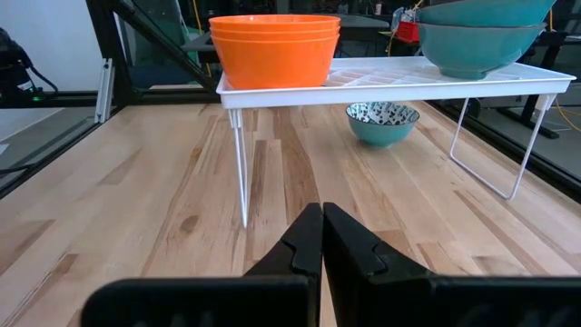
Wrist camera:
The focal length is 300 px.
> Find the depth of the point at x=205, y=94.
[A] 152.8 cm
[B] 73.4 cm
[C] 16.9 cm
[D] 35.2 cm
B
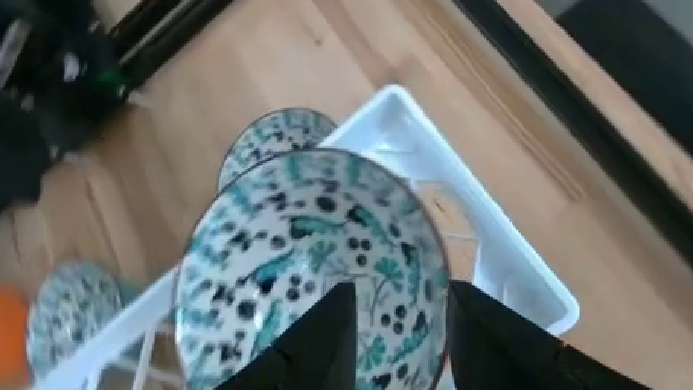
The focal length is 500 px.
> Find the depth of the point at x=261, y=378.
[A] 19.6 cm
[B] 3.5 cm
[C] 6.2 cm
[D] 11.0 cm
C
